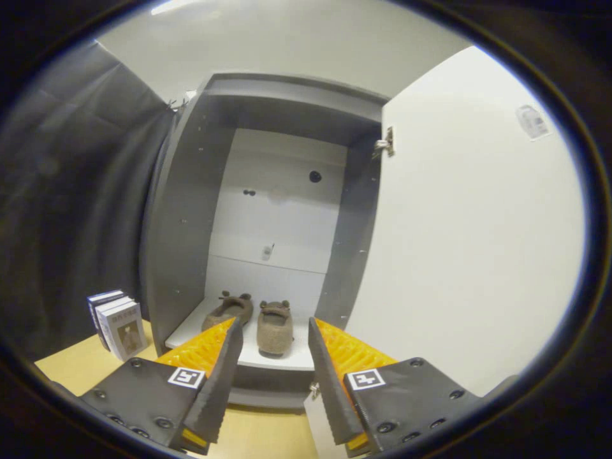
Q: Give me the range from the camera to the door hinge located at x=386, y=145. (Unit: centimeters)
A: 32.8 cm
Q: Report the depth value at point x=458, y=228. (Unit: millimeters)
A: 178 mm
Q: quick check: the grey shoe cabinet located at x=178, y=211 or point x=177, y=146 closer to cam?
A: Point x=177, y=146
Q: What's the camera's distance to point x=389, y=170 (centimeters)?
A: 33.1 cm
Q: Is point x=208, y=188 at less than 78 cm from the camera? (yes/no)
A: Yes
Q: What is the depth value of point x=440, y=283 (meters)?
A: 0.187 m
